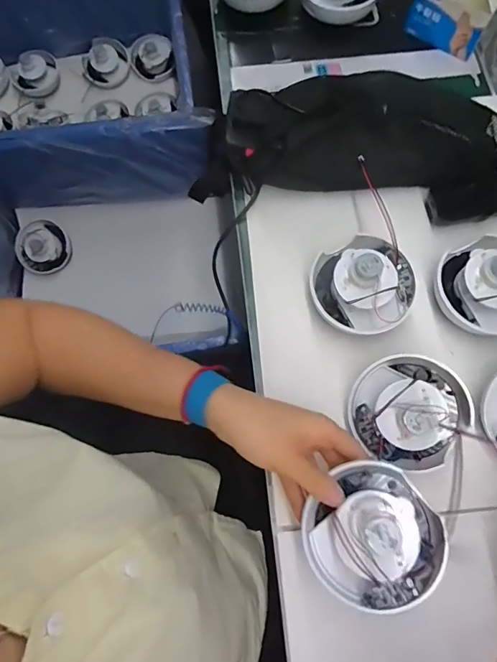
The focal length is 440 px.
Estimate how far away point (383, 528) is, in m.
0.31
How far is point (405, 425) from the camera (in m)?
0.37
